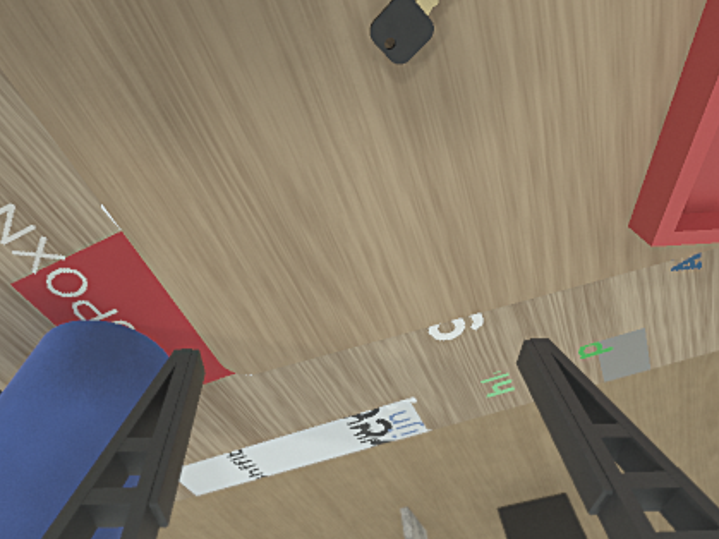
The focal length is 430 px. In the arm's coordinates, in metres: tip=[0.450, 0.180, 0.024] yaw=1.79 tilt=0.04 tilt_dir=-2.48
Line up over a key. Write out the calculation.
Key: pixel (412, 16)
Spot straight below the gripper: (345, 200)
Offset right in the image ≈ 0.022 m
Offset up in the image ≈ 0.073 m
Image right, in the arm's axes = (cos(yaw), sin(yaw)) = (cos(1.79), sin(1.79)) = (-0.217, 0.976)
Image up, in the arm's axes = (-sin(yaw), cos(yaw)) = (-0.976, -0.217)
Move = offset right × image right + offset up × image up = 0.022 × (-0.217, 0.976) + 0.073 × (-0.976, -0.217) = (-0.076, 0.006) m
New position = tip + move = (0.450, 0.180) + (-0.076, 0.006) = (0.374, 0.186) m
Length of the move = √((-0.076)² + 0.006²) = 0.076 m
Lined up before the move (within 0.02 m)? 0.076 ≥ 0.02, so no
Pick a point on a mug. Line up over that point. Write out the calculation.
Mug: pixel (33, 448)
Spot straight below the gripper: (345, 200)
Offset right in the image ≈ -0.127 m
Offset up in the image ≈ -0.070 m
Image right, in the arm's axes = (cos(yaw), sin(yaw)) = (cos(1.79), sin(1.79)) = (-0.217, 0.976)
Image up, in the arm's axes = (-sin(yaw), cos(yaw)) = (-0.976, -0.217)
Move = offset right × image right + offset up × image up = -0.127 × (-0.217, 0.976) + (-0.070) × (-0.976, -0.217) = (0.096, -0.109) m
New position = tip + move = (0.450, 0.180) + (0.096, -0.109) = (0.546, 0.071) m
Length of the move = √(0.096² + (-0.109)²) = 0.145 m
Lined up before the move (within 0.02 m)? 0.145 ≥ 0.02, so no
